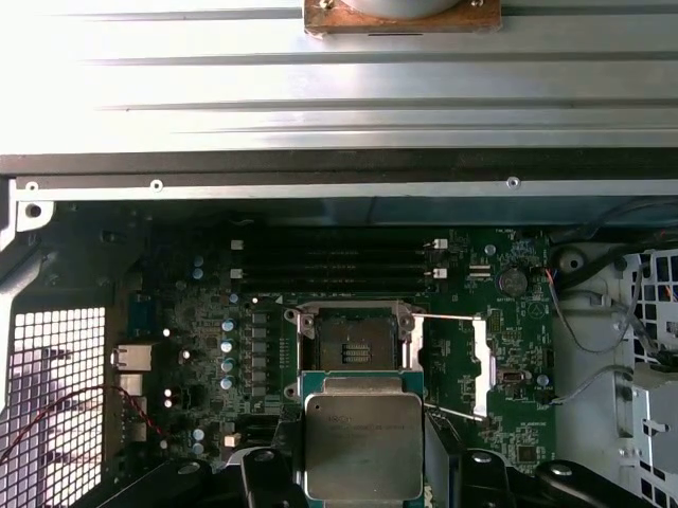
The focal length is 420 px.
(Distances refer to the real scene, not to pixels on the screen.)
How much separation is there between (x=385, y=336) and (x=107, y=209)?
0.633 feet

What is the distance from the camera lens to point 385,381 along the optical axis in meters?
0.150

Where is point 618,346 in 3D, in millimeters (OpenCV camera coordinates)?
(211, 66, 313)

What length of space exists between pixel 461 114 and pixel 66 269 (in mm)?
290

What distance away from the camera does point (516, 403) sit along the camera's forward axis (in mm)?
298

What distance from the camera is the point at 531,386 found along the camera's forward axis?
299 millimetres

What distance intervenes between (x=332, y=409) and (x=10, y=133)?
1.182 feet

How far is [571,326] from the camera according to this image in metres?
0.317

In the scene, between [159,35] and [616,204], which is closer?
[616,204]

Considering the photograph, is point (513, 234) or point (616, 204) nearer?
point (616, 204)

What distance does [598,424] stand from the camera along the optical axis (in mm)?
309

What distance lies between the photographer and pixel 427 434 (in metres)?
0.141

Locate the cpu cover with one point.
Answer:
[480, 370]

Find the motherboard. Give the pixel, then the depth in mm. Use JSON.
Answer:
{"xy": [213, 348], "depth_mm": 305}

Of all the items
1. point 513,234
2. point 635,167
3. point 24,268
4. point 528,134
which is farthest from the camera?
point 528,134

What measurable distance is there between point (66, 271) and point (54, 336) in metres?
0.044

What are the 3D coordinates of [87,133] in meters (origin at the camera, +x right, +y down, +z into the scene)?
(-0.203, -0.101, 0.334)

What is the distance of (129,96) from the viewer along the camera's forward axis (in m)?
0.337

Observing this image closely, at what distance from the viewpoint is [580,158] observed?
159 mm
